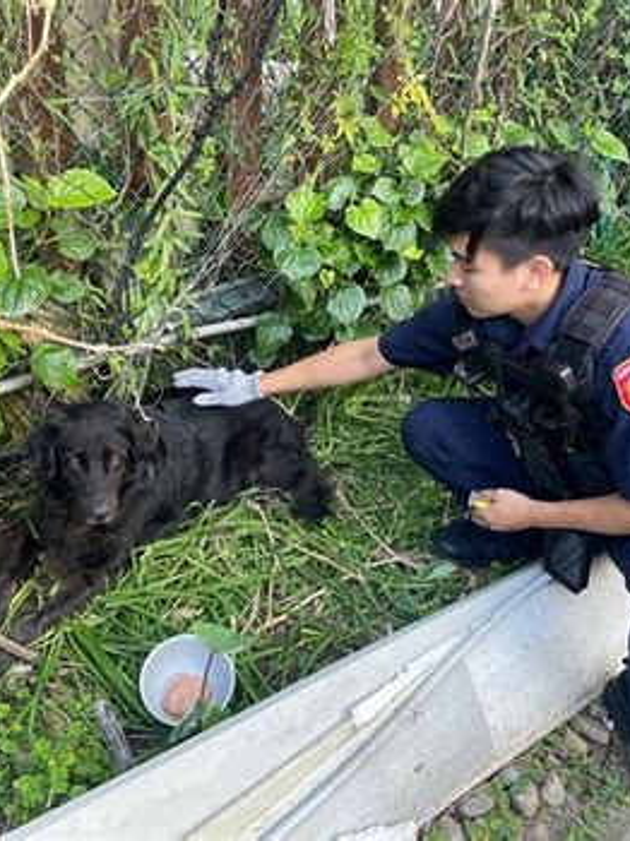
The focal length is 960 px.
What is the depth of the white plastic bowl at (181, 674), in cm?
263.1
